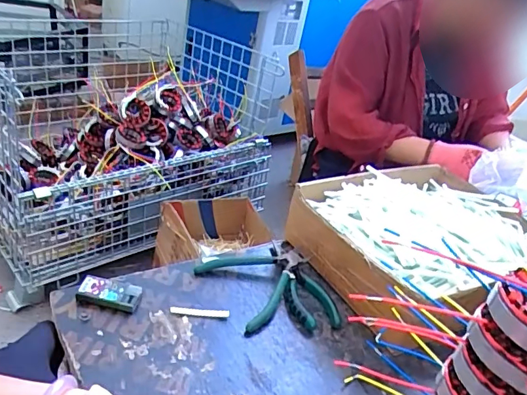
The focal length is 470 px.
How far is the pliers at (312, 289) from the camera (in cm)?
60.5
